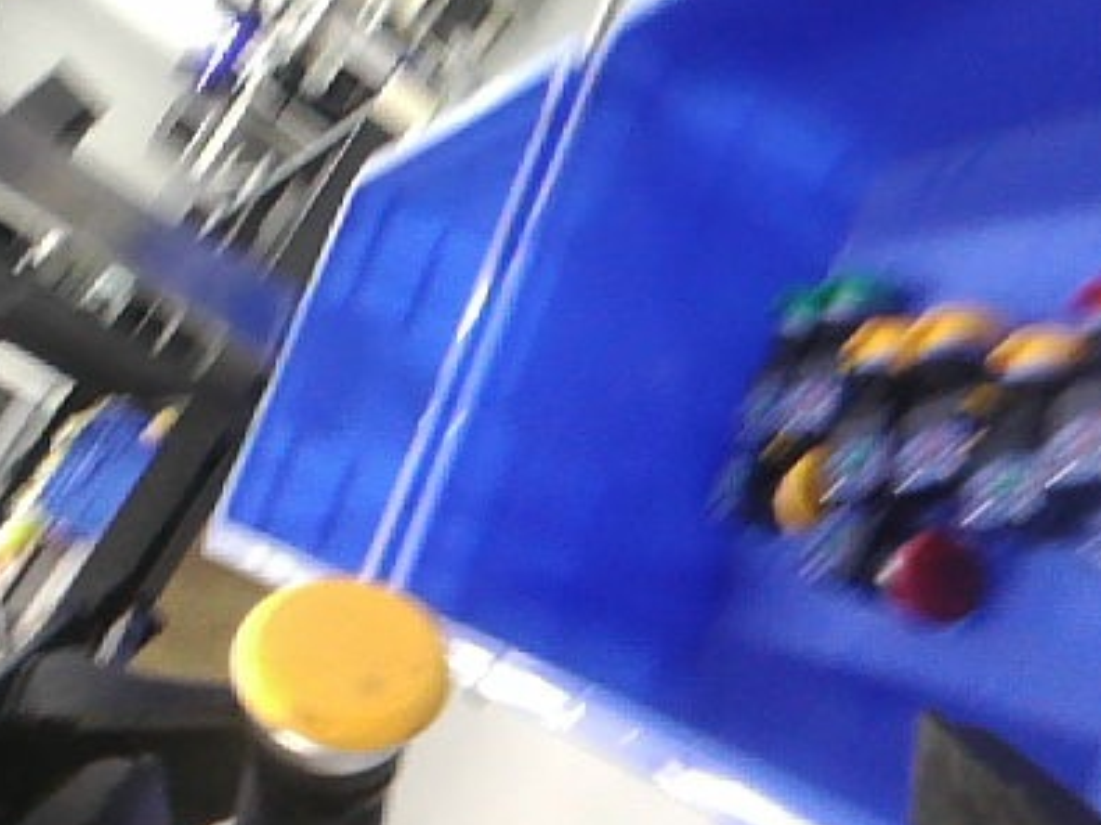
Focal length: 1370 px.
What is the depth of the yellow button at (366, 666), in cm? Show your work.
Actual size ≈ 3.8 cm
Edge pixels: (232, 666), (447, 666)
Size in pixels = 447 - 232 = 215 px
Distance from the camera = focal length * actual size / size in pixels = 1370 * 3.8 / 215 = 24.2 cm
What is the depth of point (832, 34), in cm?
58.9
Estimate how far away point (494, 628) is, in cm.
63.6
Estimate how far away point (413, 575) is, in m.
0.62
